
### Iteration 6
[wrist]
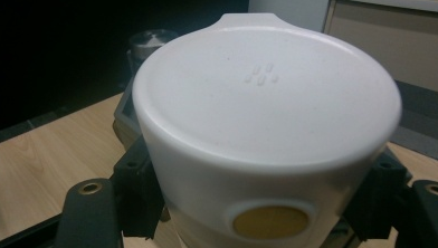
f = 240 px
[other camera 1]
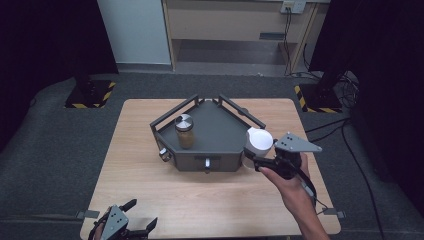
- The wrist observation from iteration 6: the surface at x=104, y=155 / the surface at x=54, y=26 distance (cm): 31.8

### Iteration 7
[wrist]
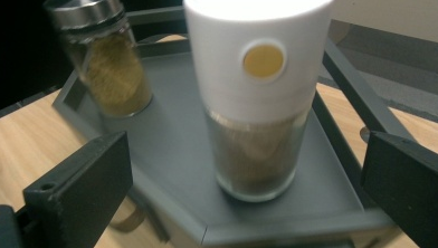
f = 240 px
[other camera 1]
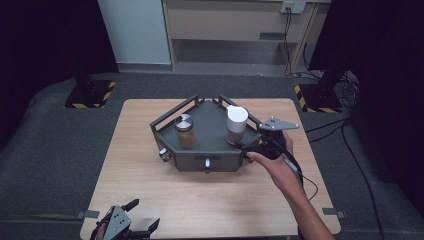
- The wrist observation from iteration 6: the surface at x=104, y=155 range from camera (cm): 43.1
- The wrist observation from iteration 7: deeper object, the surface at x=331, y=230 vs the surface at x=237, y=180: surface at x=237, y=180
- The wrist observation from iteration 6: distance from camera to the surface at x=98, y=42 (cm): 60.2
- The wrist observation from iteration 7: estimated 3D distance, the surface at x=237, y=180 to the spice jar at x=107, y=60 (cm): 13.4
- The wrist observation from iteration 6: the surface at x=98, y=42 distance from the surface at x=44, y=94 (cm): 17.5
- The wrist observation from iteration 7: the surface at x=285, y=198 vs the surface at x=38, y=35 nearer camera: surface at x=285, y=198
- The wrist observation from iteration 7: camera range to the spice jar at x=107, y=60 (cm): 19.0
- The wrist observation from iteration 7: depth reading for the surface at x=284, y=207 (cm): 16.6
